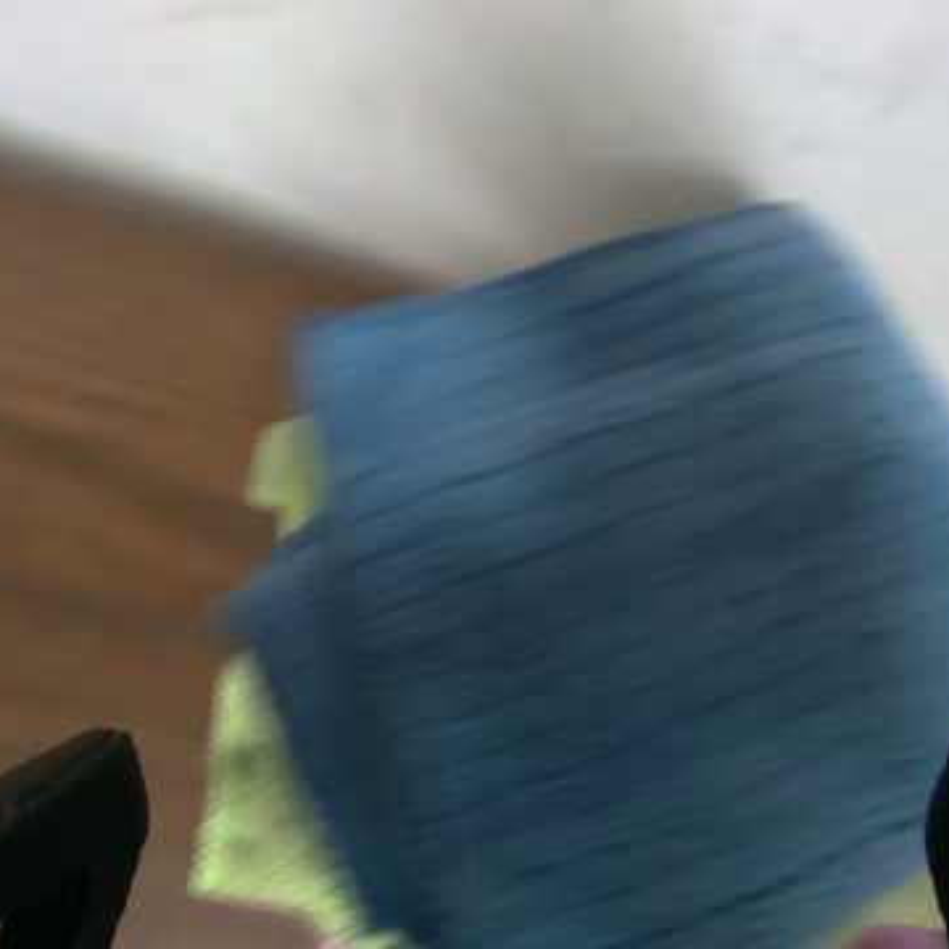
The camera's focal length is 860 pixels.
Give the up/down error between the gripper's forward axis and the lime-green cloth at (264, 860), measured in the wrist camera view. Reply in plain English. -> Around 3.5 inches down, I think.
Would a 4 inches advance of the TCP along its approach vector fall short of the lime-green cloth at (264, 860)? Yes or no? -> no
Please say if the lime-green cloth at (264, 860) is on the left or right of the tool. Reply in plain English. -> Left, I think.
